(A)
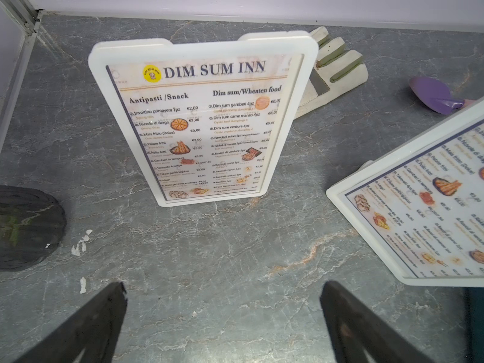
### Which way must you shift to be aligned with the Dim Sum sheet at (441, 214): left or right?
right

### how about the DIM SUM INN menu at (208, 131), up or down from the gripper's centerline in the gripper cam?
up

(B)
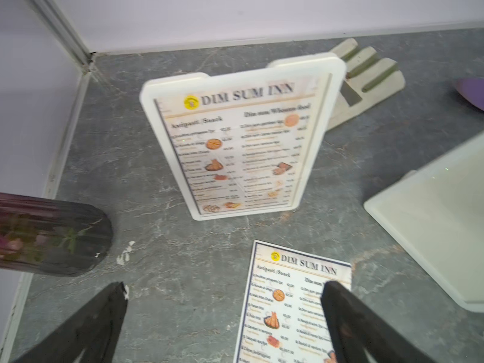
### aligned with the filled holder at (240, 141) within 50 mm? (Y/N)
Y

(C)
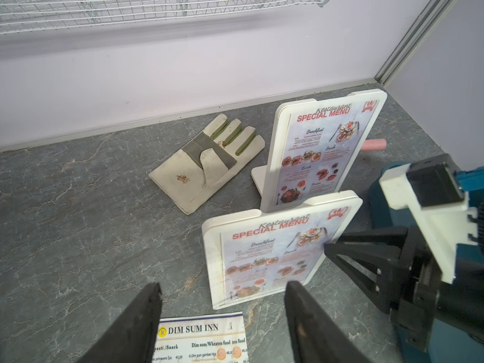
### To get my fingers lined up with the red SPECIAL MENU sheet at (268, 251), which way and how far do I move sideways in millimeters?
59 mm right

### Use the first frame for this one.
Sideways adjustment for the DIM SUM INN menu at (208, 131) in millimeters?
10 mm left

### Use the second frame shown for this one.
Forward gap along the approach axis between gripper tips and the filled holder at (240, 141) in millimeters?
143 mm

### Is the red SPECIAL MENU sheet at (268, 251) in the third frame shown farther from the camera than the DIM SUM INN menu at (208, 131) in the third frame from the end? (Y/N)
Y

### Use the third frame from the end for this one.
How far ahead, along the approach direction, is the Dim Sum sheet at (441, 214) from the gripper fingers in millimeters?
130 mm

